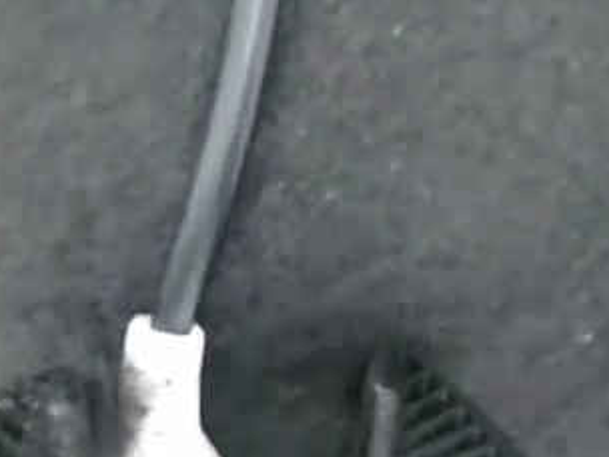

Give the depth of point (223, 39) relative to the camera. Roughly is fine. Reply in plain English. About 9 cm from the camera.
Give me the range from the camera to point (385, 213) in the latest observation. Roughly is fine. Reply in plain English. The depth is 10 cm.
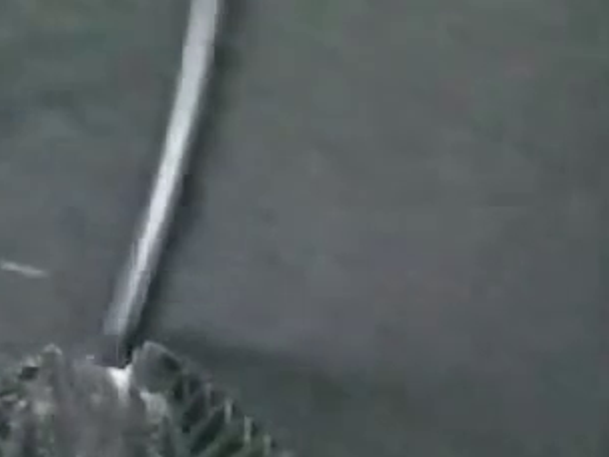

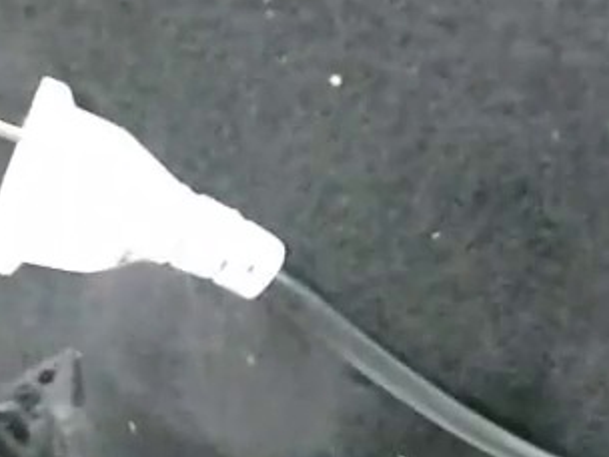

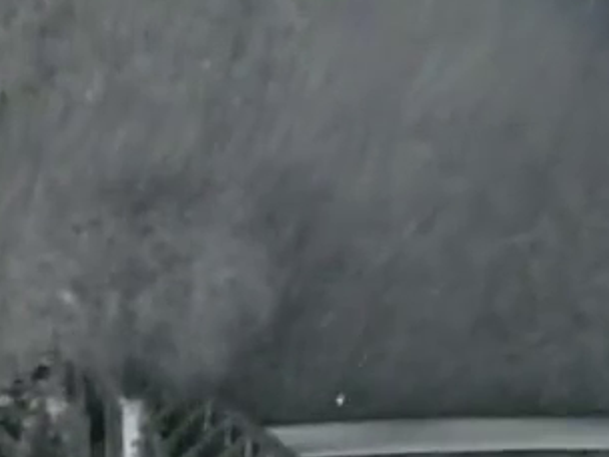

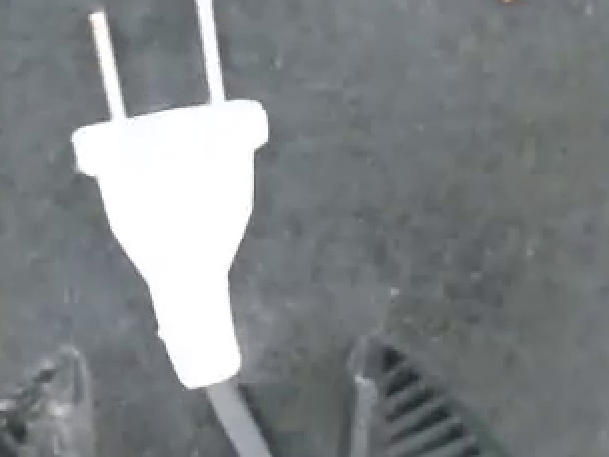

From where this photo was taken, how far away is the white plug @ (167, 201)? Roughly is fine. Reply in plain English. The white plug @ (167, 201) sits about 12 cm away.
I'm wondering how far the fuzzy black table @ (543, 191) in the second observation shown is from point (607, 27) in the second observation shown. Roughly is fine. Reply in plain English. approx 2 cm
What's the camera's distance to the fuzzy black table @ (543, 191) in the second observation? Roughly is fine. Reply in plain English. Somewhere near 13 cm.
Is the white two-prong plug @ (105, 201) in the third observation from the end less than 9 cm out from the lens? no
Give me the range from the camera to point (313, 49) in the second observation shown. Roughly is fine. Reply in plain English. I'd say 12 cm.
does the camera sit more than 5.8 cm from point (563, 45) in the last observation yes
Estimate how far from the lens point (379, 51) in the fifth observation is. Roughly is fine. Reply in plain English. It's 13 cm away.
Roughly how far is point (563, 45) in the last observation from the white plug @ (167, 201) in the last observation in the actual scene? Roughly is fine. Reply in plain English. ~6 cm
